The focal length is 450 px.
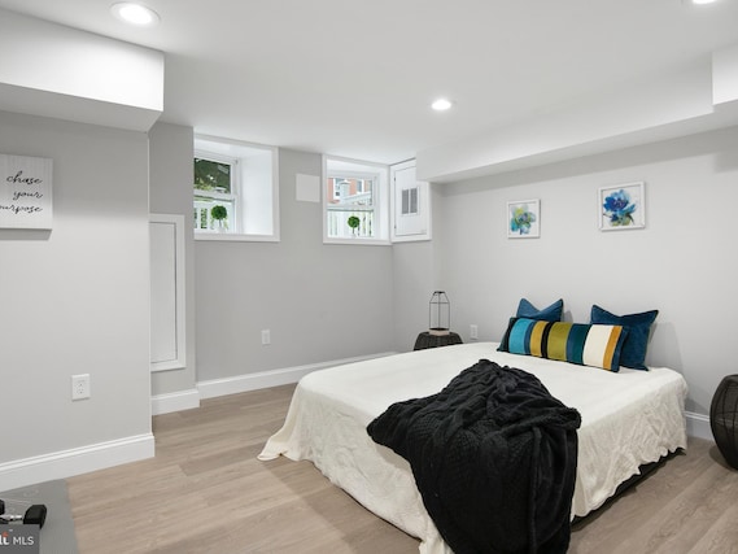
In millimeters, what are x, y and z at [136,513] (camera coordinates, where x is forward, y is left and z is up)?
(2108, 1104, -1122)

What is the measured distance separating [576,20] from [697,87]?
1.04m

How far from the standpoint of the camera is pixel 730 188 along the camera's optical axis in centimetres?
282

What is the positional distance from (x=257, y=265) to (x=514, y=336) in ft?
7.76

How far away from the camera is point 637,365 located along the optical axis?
2.95 metres

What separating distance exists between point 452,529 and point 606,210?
268 centimetres

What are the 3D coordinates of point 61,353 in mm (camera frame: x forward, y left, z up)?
(2449, 1702, -423)

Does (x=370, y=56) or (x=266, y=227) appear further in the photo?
(x=266, y=227)

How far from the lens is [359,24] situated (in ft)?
7.09

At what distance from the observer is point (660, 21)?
2.14m

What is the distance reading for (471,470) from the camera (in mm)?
1659

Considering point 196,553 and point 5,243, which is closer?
point 196,553

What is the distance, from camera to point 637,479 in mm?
2364

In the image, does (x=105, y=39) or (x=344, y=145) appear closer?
(x=105, y=39)

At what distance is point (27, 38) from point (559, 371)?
3398mm

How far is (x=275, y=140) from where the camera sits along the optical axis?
4085mm

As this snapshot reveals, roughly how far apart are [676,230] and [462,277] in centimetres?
188

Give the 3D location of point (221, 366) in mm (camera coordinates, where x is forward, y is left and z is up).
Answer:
(3983, 1326, -802)

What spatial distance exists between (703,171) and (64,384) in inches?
162

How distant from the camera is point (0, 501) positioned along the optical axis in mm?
1993

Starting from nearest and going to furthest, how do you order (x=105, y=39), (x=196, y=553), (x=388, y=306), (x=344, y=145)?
(x=196, y=553) → (x=105, y=39) → (x=344, y=145) → (x=388, y=306)

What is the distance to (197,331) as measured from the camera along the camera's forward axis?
12.6ft

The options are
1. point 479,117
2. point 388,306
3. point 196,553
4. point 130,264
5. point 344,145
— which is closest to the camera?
point 196,553
